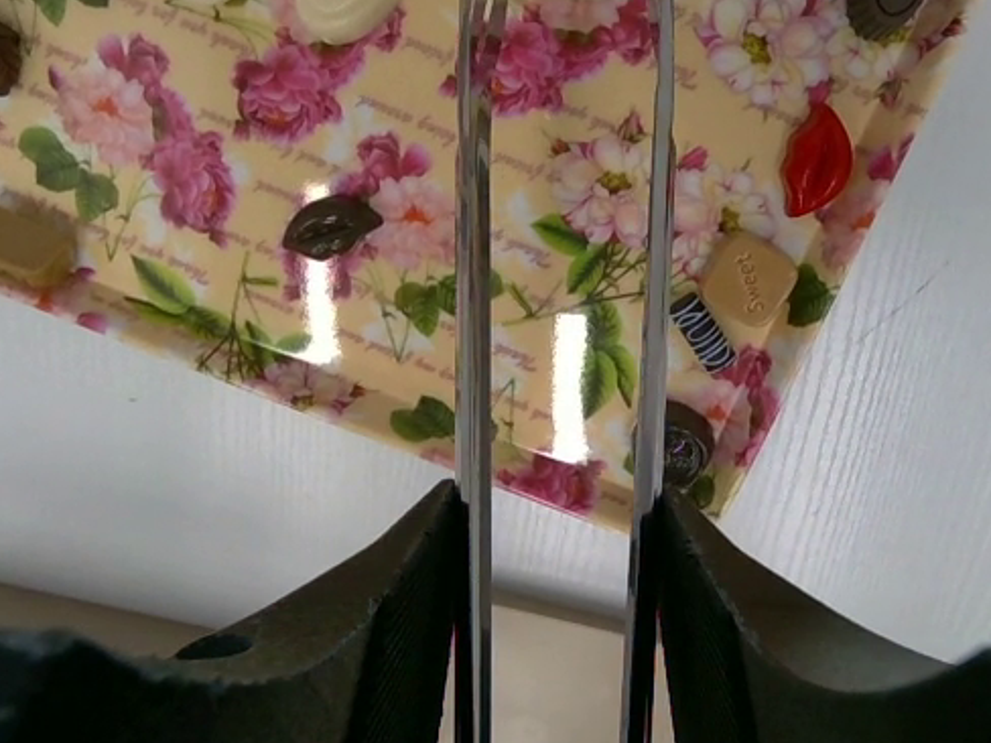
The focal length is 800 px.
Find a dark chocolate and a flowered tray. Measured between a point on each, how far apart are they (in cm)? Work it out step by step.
Dark chocolate: at (321, 232), depth ≈ 25.1 cm
Flowered tray: at (169, 124), depth ≈ 25.3 cm
Difference in the image plane ≈ 6.1 cm
Depth difference = 25.3 - 25.1 = 0.2 cm
Distance = √(difference in the image plane² + depth difference²) = √(6.1² + 0.2²) = 6.1 cm
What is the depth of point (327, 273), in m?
0.264
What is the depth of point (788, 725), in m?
0.055
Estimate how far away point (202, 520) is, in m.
0.305
